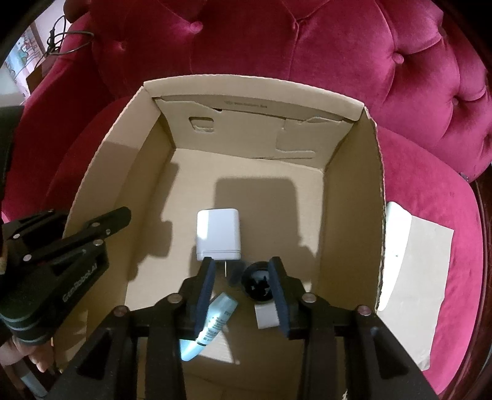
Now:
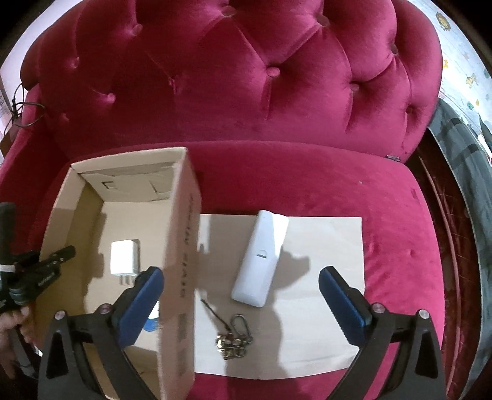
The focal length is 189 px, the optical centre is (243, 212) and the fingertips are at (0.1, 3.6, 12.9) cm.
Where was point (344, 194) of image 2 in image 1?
[440, 202]
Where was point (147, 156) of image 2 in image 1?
[301, 93]
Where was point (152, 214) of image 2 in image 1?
[259, 176]
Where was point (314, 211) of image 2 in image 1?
[424, 213]
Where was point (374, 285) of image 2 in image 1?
[447, 297]
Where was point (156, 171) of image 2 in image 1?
[300, 119]
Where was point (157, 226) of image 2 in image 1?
[269, 194]
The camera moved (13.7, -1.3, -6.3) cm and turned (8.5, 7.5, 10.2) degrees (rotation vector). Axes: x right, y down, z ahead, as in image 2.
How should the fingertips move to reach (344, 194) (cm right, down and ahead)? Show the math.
Match in image 1: (440, 202)
Lens distortion: too large to triangulate
Estimated depth ≈ 30.9 cm
Right of the camera ≈ 18.5 cm
Down from the camera ≈ -3.4 cm
Offset = (right, down, depth) - fingertips = (18.5, -3.4, 30.9) - (0.1, 3.6, 12.9) = (18.4, -7.0, 18.0) cm
Between the fingers? no
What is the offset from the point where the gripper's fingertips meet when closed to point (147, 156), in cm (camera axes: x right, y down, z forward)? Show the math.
Match in image 1: (301, 93)
Lens distortion: too large to triangulate
Estimated depth ≈ 20.7 cm
Right of the camera ≈ -11.9 cm
Down from the camera ≈ -7.0 cm
Offset = (right, down, depth) - fingertips = (-11.9, -7.0, 20.7) - (0.1, 3.6, 12.9) = (-12.0, -10.6, 7.8) cm
Between the fingers? no
